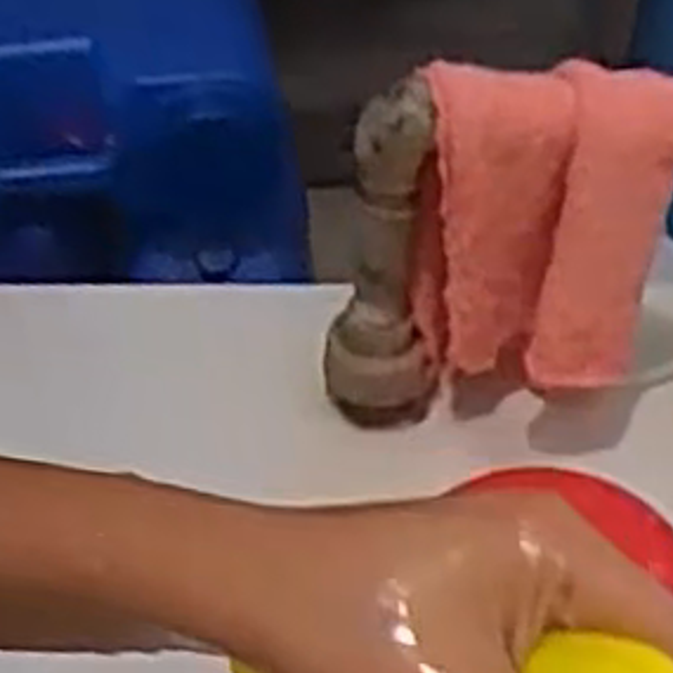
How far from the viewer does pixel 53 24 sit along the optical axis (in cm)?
132.8

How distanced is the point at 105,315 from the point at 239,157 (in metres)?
0.606

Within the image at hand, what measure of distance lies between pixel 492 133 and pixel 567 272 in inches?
2.44

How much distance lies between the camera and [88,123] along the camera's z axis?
1338 millimetres

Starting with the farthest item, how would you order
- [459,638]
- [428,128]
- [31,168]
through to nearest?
[31,168]
[428,128]
[459,638]

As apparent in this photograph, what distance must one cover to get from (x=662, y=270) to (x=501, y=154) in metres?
0.200

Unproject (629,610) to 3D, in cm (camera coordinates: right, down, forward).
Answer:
(6.5, 6.1, 36.5)

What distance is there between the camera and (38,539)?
399 mm

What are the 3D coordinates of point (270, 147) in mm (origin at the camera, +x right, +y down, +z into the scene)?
(-51, -149, 1341)

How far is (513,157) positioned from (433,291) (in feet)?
0.269

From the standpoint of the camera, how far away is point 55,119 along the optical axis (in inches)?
52.30

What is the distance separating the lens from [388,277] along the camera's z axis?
2.207 ft

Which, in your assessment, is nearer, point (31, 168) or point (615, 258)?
point (615, 258)

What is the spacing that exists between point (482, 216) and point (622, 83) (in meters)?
0.071

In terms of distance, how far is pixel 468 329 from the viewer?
0.666 m

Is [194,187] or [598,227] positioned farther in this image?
[194,187]

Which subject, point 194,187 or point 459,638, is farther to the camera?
point 194,187

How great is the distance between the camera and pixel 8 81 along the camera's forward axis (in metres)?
1.305

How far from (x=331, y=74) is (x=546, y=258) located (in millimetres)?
1415

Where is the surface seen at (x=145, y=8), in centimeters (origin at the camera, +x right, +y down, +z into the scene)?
(-15.1, -26.0, 136.2)

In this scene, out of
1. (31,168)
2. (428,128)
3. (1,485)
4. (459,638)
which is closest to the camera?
(459,638)

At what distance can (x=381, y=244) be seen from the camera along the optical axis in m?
0.660

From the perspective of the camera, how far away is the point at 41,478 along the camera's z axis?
16.30 inches
